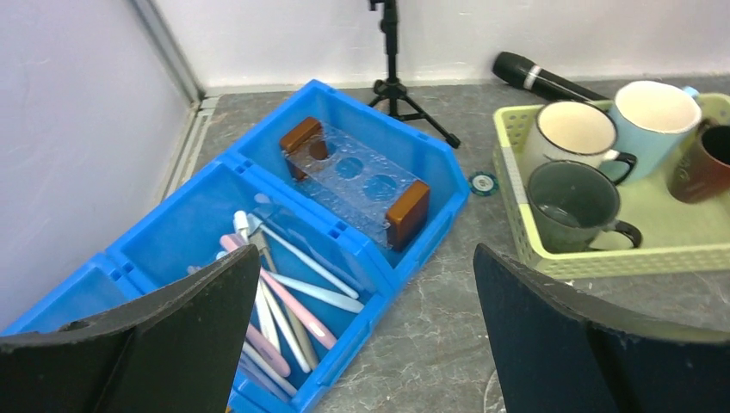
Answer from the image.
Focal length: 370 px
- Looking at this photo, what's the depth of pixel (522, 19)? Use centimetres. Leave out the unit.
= 56
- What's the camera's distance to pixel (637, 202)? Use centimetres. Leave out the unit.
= 47
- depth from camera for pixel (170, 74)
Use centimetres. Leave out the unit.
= 62
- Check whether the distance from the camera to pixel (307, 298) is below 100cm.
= Yes.
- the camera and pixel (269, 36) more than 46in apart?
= No.
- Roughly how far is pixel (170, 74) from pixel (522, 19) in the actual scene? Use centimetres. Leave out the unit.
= 57
